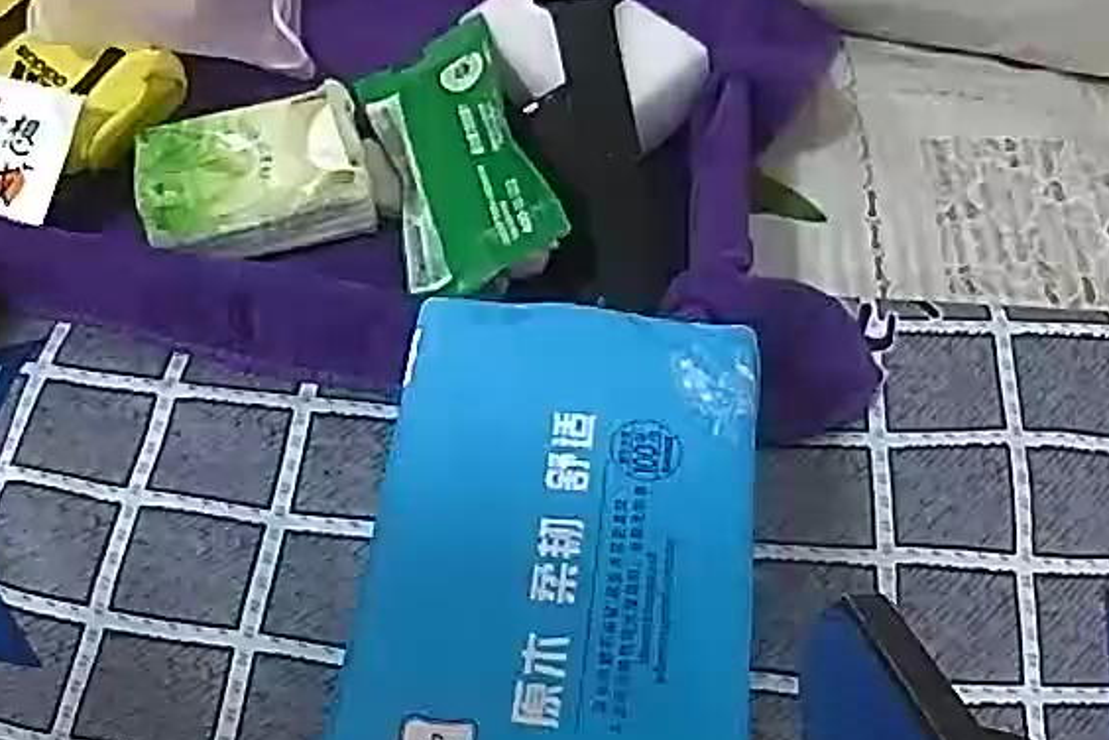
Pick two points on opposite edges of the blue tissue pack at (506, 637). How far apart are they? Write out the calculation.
Physical size ≈ 8.4 cm
Edge pixels: (354, 622), (749, 663)
Size in the image = √((749 - 354)² + (663 - 622)²) = 397 px
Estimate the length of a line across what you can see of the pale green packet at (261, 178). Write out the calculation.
Physical size ≈ 7.6 cm
Edge pixels: (139, 209), (366, 153)
Size in the image = √((366 - 139)² + (209 - 153)²) = 234 px
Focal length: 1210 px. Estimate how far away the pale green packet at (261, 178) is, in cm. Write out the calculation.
Depth = focal length × physical size / size in the image = 1210 × 7.6 / 234 = 39.3 cm
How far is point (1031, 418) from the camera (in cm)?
32.3
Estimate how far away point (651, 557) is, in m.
0.252
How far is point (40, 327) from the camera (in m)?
0.390
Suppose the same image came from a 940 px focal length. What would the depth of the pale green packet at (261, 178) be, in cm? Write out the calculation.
Depth = focal length × physical size / size in the image = 940 × 7.6 / 234 = 30.5 cm
